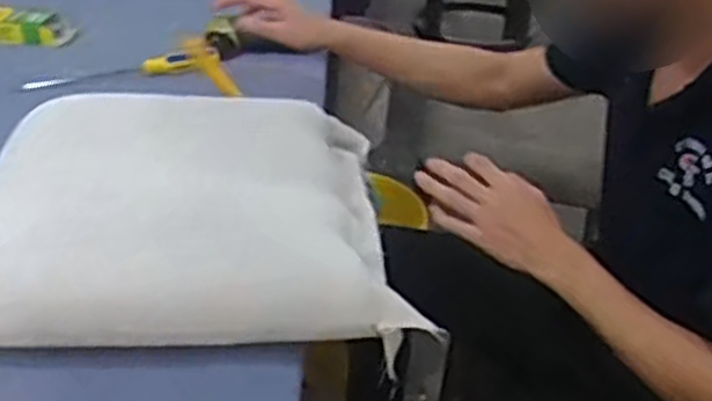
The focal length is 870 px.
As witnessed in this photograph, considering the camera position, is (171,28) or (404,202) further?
(404,202)

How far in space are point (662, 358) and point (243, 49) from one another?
2.594 feet

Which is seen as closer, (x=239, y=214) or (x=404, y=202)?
(x=239, y=214)

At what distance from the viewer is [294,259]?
841 mm

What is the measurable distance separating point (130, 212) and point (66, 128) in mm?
196

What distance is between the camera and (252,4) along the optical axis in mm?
1254

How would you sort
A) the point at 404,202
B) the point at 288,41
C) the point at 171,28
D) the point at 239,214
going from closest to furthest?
the point at 239,214, the point at 288,41, the point at 171,28, the point at 404,202

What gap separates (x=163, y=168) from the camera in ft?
3.064

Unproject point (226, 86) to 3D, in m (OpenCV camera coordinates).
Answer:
(-0.184, -0.162, 1.218)

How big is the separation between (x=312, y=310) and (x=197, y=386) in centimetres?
12.6

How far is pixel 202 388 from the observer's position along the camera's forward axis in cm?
76.0

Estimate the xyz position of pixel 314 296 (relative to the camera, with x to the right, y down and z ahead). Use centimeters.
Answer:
(-4.0, 9.0, 81.4)

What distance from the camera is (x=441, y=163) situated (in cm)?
104.4

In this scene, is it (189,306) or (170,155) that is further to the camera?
(170,155)

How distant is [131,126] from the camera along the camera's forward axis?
1.005m

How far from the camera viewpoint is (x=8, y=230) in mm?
842

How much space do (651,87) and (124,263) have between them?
2.222 ft

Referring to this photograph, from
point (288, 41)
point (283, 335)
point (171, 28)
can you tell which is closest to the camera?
point (283, 335)

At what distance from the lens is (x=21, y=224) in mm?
852

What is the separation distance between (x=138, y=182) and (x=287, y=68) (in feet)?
1.659

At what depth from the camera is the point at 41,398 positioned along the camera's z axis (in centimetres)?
72.4

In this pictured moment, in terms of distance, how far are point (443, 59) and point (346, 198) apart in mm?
389

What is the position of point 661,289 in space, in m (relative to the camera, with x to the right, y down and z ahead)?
(0.392, 0.114, 1.150)
